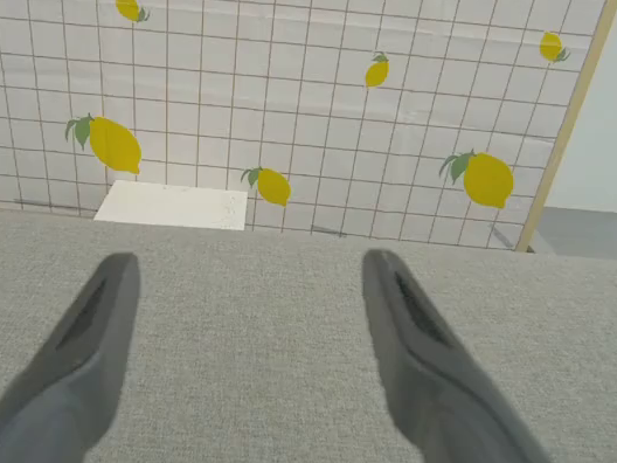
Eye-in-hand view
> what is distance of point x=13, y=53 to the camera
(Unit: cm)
79.0
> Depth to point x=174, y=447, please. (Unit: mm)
237
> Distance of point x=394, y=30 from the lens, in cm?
82.1
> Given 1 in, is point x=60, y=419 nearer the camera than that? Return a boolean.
False
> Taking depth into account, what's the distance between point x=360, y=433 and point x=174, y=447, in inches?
3.2
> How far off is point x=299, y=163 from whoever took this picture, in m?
0.914
